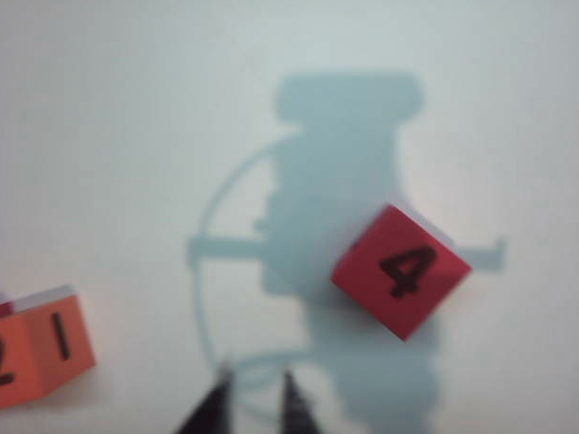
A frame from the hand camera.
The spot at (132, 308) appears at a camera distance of 30.0 centimeters.
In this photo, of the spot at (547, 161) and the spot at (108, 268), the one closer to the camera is the spot at (547, 161).
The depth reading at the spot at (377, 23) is 26.4 centimeters.
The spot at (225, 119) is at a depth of 28.2 centimeters.
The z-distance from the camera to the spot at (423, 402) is 27.0 centimeters.
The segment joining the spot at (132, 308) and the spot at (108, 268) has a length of 3.3 centimeters.
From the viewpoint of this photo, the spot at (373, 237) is 22.1 centimeters away.
